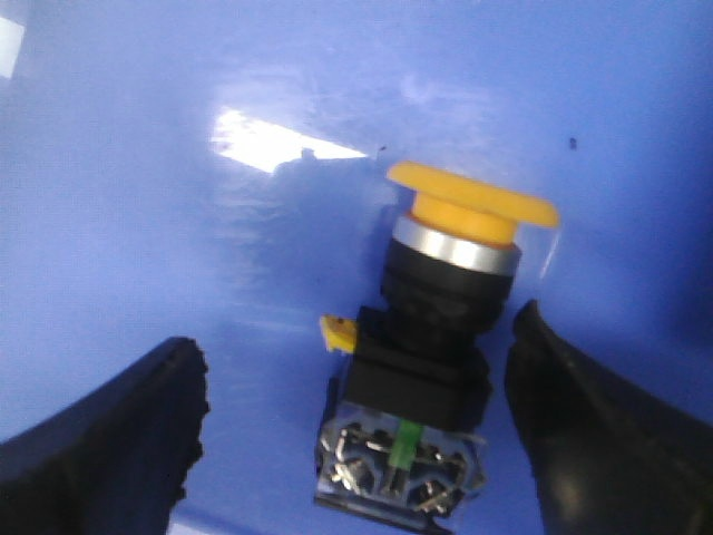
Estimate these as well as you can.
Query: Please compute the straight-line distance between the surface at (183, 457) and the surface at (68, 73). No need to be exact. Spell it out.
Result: ninety-nine millimetres
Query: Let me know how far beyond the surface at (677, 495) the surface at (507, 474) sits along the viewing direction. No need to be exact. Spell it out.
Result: eighty-four millimetres
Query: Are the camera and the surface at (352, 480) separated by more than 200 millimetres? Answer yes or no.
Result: no
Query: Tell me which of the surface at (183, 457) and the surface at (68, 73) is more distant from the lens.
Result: the surface at (68, 73)
